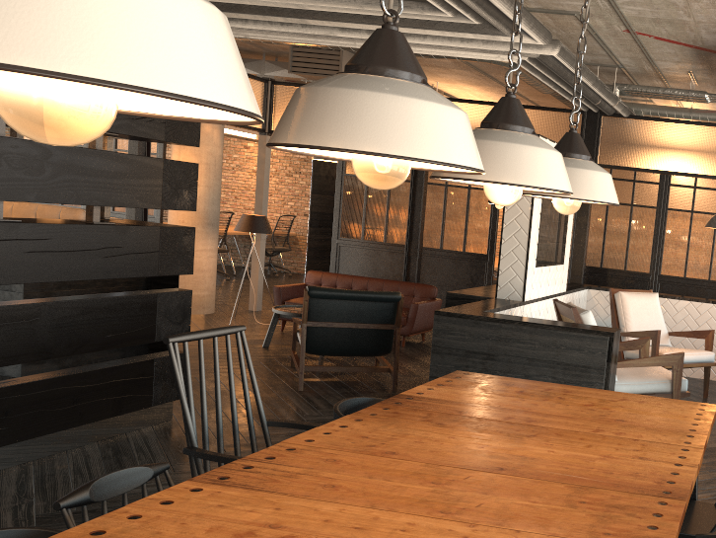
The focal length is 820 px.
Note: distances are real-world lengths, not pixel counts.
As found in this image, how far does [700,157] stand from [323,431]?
716 centimetres

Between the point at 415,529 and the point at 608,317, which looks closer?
the point at 415,529

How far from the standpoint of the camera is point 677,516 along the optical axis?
187 centimetres

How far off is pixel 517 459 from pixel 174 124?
372 centimetres

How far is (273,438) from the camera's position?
17.8ft

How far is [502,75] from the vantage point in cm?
996

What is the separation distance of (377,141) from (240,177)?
51.3 ft

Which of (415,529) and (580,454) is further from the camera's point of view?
(580,454)

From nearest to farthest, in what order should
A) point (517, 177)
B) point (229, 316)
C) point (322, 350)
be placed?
point (517, 177) → point (322, 350) → point (229, 316)

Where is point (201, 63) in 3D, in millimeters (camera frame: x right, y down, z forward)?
(-130, -185, 863)

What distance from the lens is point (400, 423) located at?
2.73 meters

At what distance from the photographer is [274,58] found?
11.6 m

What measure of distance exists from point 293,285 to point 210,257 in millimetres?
1206

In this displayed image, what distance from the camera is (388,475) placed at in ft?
7.26

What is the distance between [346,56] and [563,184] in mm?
8051

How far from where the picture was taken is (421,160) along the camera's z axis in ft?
4.51

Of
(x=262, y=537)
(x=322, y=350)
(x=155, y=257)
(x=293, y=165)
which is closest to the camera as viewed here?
(x=262, y=537)

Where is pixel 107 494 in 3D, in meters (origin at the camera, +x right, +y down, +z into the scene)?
(-0.59, 0.57, 2.42)

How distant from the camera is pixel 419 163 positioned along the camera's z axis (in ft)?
5.58

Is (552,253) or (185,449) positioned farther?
(552,253)

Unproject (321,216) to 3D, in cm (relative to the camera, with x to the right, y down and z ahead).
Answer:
(-61, -96, 1654)

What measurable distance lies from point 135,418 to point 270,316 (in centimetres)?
510

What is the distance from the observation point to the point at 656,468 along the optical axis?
226cm
